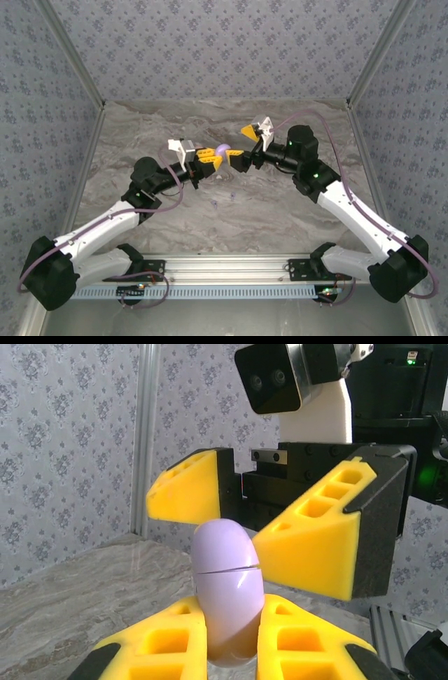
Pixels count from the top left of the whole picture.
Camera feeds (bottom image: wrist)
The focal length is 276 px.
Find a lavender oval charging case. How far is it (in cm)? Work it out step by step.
Pixel: (227, 583)
Endpoints: (220, 519), (239, 664)
Size in pixels = sqrt((239 - 220)^2 + (664 - 519)^2) = 146 px
True size: about 4.4 cm
Depth = focal length * true size / size in pixels = 276 * 4.4 / 146 = 8.3 cm
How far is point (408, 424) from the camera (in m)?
0.193
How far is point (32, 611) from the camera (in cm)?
49.9
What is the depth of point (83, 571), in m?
0.638
